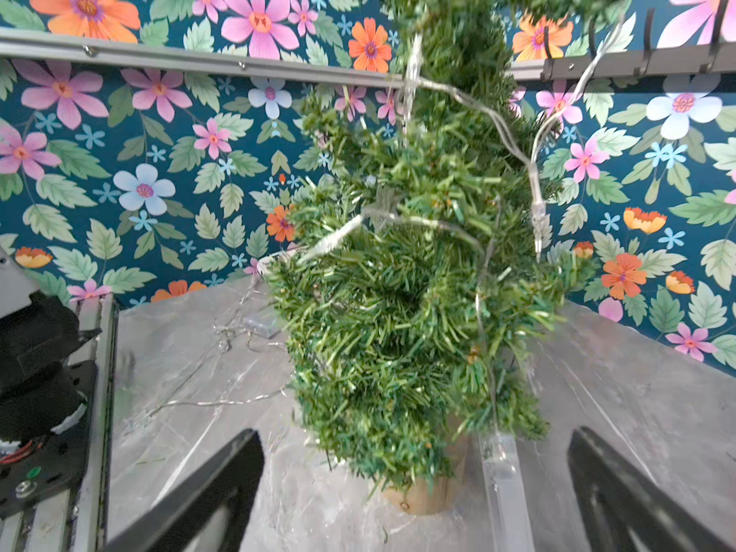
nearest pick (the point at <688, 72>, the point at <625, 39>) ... point at <688, 72>
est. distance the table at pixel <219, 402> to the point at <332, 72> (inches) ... 25.7
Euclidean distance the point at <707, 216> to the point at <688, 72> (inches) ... 7.7
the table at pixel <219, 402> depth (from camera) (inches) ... 17.1
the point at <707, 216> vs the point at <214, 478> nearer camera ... point at <214, 478>
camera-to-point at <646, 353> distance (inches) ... 17.7
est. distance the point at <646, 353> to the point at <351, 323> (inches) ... 21.5
